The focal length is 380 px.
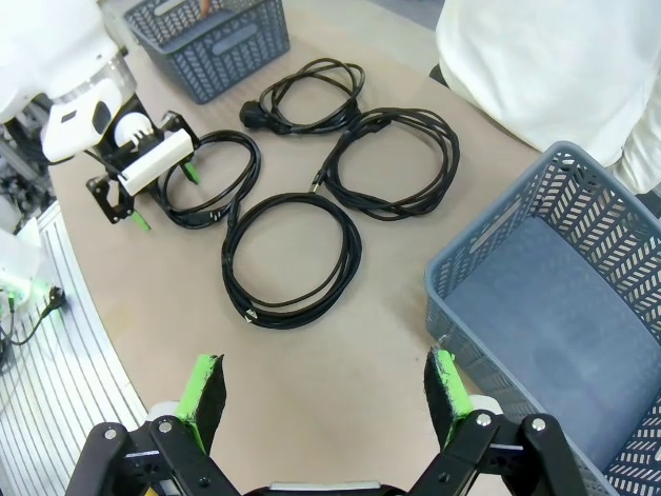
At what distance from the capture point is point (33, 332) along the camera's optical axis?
0.56 meters

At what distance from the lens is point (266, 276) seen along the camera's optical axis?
0.44m

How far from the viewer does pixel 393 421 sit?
352 mm

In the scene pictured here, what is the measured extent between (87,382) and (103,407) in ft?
0.19

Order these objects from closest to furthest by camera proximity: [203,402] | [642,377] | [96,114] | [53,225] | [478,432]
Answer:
[478,432], [203,402], [96,114], [642,377], [53,225]

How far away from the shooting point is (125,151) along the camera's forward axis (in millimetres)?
311

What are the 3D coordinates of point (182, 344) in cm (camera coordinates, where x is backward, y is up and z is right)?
(-41.7, -11.4, -17.5)

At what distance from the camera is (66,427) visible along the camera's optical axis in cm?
52.0

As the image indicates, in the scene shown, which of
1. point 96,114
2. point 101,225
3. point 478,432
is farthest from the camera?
point 101,225

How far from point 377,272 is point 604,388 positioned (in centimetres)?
29.8

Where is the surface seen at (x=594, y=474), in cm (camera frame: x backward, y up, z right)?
(-19.9, -16.9, 20.0)

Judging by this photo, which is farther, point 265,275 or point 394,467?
point 265,275

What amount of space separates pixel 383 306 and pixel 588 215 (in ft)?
0.82

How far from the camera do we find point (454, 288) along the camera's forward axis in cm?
39.5

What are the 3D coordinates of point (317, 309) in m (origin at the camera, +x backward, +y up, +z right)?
(-0.403, -0.065, -0.014)

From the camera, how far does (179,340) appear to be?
419mm

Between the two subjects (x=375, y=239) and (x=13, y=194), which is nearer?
(x=375, y=239)

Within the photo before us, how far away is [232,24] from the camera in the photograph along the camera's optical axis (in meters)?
0.50

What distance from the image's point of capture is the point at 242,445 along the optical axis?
35.9 centimetres

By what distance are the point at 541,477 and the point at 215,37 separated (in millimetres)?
616

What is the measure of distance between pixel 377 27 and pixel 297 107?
190.9 centimetres

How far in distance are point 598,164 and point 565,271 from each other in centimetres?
13.8

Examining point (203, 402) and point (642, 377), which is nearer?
point (203, 402)
